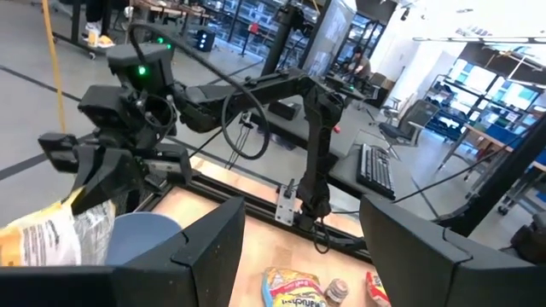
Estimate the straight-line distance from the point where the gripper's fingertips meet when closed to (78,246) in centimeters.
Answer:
27.4

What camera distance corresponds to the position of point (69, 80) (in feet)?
9.215

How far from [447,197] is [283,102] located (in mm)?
3607

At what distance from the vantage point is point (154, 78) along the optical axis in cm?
35.5

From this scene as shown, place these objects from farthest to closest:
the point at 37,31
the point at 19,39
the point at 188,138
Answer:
the point at 37,31
the point at 19,39
the point at 188,138

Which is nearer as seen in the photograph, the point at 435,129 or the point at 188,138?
the point at 188,138

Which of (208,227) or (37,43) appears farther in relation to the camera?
(37,43)

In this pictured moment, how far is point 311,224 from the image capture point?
746 millimetres

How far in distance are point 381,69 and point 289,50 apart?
4609mm

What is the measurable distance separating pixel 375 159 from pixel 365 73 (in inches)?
162.81

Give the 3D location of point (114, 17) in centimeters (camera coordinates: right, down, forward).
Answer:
(-227.7, -197.1, 388.5)

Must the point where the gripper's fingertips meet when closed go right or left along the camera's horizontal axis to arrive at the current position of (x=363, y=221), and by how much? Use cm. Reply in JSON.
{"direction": "right", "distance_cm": 2.3}

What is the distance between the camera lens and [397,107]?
4943 mm

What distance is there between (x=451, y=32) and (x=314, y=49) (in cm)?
469.5

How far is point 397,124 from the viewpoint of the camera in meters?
4.425

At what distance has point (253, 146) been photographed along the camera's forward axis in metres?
3.093

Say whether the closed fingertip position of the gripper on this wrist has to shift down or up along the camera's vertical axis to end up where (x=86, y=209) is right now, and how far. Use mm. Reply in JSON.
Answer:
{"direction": "down", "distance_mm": 37}

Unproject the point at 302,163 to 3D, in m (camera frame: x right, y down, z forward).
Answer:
(0.315, 0.081, 3.209)

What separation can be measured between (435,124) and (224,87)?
5402 mm

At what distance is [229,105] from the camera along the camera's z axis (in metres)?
0.442

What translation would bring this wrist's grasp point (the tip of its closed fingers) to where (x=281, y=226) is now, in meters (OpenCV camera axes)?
(0.008, 0.169, 0.632)

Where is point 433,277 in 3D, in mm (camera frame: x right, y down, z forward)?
(37, 29, 64)

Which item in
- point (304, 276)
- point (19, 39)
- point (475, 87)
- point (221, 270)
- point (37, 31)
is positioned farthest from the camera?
point (475, 87)

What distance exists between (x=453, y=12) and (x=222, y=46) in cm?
396.3

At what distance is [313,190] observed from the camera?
0.709 m

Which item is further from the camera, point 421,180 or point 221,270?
point 421,180

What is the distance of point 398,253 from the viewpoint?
0.259 ft
